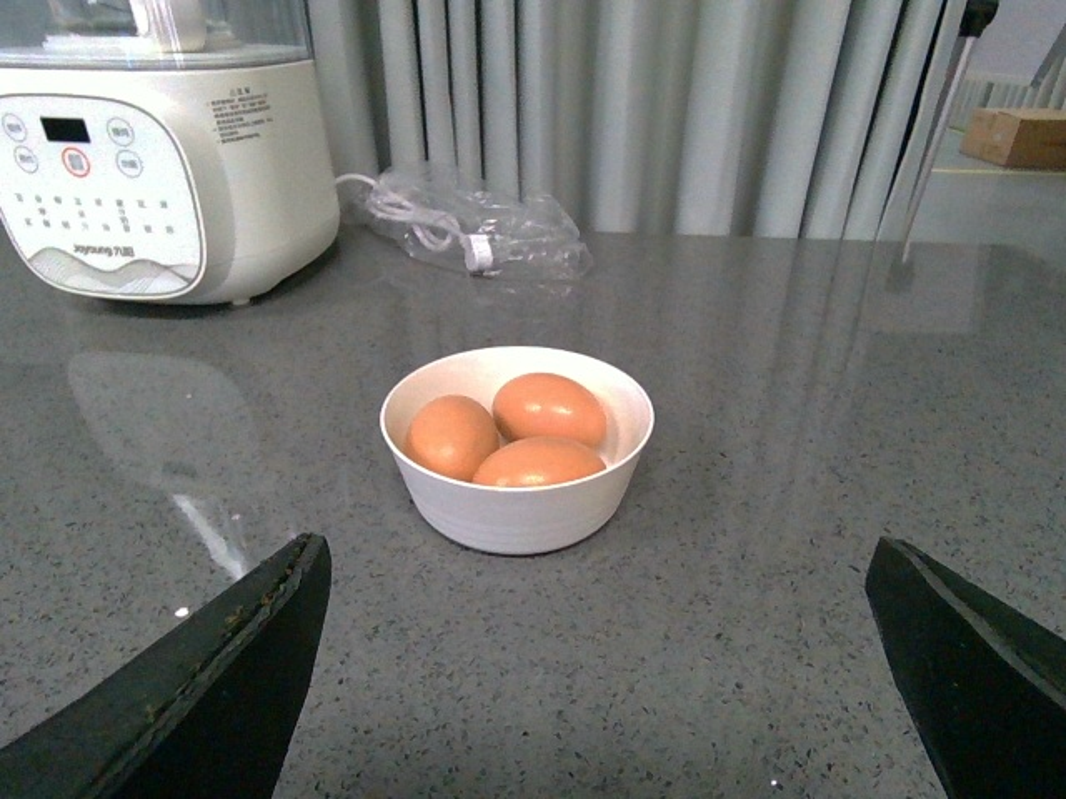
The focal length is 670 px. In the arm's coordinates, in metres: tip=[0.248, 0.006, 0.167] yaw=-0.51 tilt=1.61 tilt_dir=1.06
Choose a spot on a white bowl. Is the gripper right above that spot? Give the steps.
White bowl: at (483, 516)
Going straight down, the gripper lands: below the image
Gap right in the image ~ -0.030 m
Gap up in the image ~ 0.129 m
Image right, in the arm's axes = (cos(yaw), sin(yaw)) = (cos(-0.51), sin(-0.51)) = (0.873, -0.488)
Image up, in the arm's axes = (-sin(yaw), cos(yaw)) = (0.488, 0.873)
Move = gap right * image right + gap up * image up = -0.030 * (0.873, -0.488) + 0.129 * (0.488, 0.873) = (0.037, 0.127) m
Target = tip + move = (0.248, 0.006) + (0.037, 0.127) = (0.285, 0.133) m
Distance to move = sqrt(0.037**2 + 0.127**2) = 0.132 m
Lined up (within 0.02 m)? 0.132 >= 0.02, so no
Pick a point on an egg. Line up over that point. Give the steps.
Egg: at (453, 436)
Going straight down, the gripper lands: below the image
Gap right in the image ~ -0.045 m
Gap up in the image ~ 0.167 m
Image right, in the arm's axes = (cos(yaw), sin(yaw)) = (cos(-0.51), sin(-0.51)) = (0.873, -0.488)
Image up, in the arm's axes = (-sin(yaw), cos(yaw)) = (0.488, 0.873)
Move = gap right * image right + gap up * image up = -0.045 * (0.873, -0.488) + 0.167 * (0.488, 0.873) = (0.042, 0.168) m
Target = tip + move = (0.248, 0.006) + (0.042, 0.168) = (0.290, 0.174) m
Distance to move = sqrt(0.042**2 + 0.168**2) = 0.173 m
Lined up before the move (within 0.02 m)? 0.173 >= 0.02, so no
